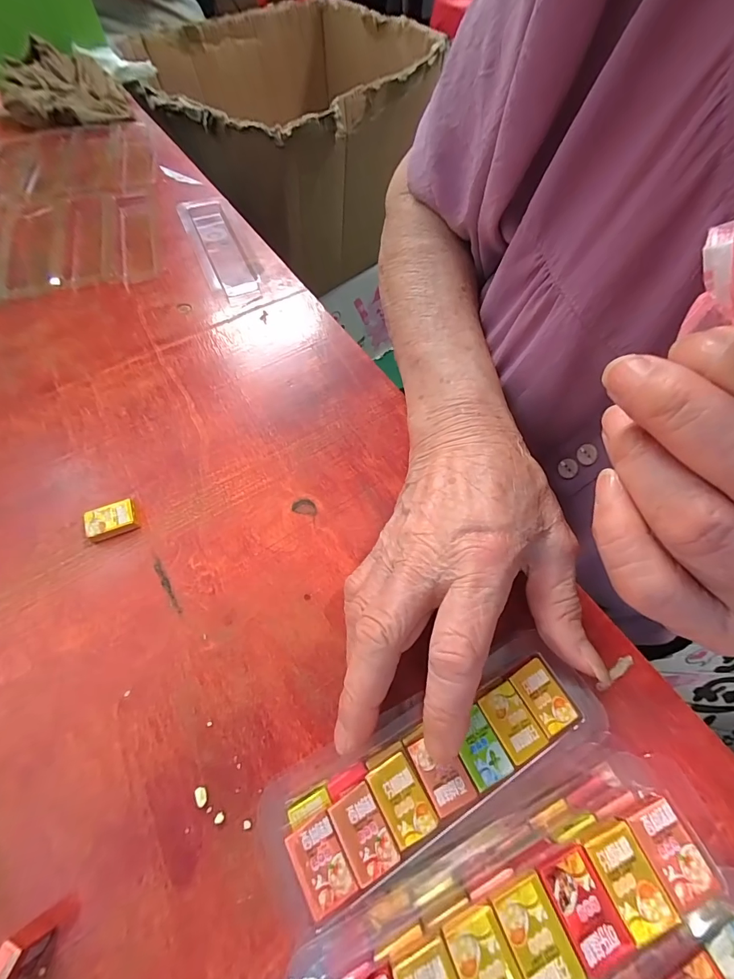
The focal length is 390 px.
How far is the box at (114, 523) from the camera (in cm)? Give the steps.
Opposite edges: (84, 529), (136, 512)
Actual size ≈ 3.1 cm
Apparent size = sqrt((136 - 84)^2 + (529 - 512)^2) = 55 px
Distance = focal length * actual size / apparent size = 390 * 3.1 / 55 = 22.0 cm
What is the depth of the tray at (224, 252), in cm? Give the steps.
Opposite edges: (195, 202), (248, 302)
Actual size ≈ 9.7 cm
Apparent size = sqrt((248 - 195)^2 + (302 - 202)^2) = 113 px
Distance = focal length * actual size / apparent size = 390 * 9.7 / 113 = 33.5 cm
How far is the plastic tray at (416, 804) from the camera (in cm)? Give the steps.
Opposite edges: (275, 877), (579, 676)
Actual size ≈ 14.7 cm
Apparent size = sqrt((579 - 275)^2 + (877 - 676)^2) = 364 px
Distance = focal length * actual size / apparent size = 390 * 14.7 / 364 = 15.8 cm
